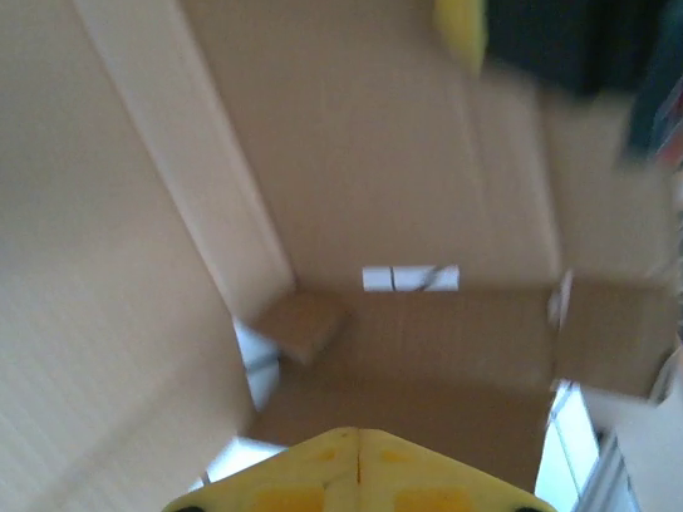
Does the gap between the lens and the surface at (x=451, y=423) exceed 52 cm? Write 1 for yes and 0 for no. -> 0
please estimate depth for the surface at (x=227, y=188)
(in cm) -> Approximately 28.9 cm.
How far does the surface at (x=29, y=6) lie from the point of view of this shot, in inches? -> Its depth is about 9.5 in.
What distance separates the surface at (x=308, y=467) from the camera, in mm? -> I'd estimate 75 mm.
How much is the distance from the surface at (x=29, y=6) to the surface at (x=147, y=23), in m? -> ~0.052 m
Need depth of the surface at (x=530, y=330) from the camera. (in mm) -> 234 mm from the camera.
